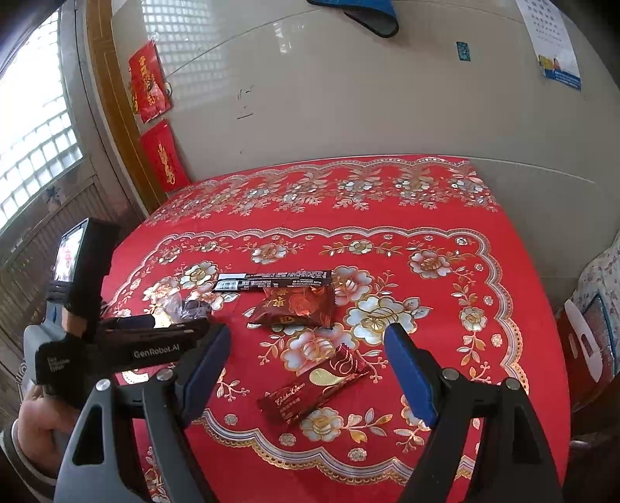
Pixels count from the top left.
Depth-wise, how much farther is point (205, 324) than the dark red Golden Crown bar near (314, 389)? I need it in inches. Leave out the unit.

2.0

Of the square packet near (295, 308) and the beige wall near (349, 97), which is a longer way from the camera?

beige wall

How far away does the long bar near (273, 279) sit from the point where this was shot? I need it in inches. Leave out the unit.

10.2

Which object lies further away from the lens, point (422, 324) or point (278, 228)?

point (278, 228)

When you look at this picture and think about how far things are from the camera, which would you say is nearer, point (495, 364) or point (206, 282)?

point (495, 364)

